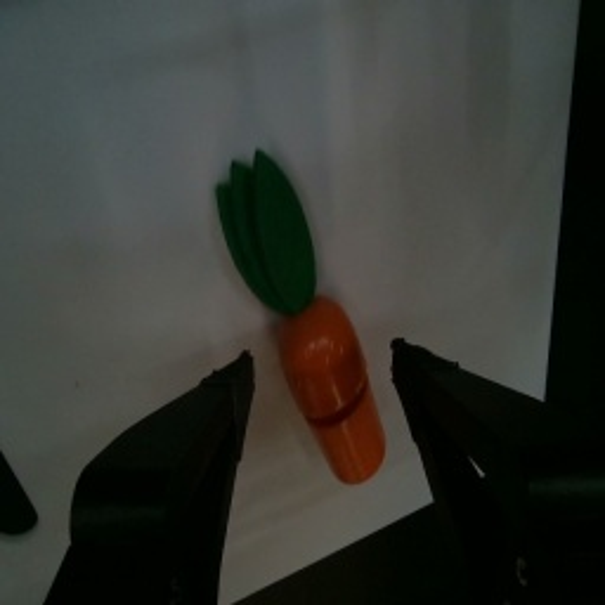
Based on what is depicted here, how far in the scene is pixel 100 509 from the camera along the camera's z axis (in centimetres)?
7.1

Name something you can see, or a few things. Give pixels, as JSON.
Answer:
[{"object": "carrot", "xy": [324, 391]}, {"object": "white board", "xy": [142, 142]}]

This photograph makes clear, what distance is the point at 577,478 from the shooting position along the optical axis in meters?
0.07
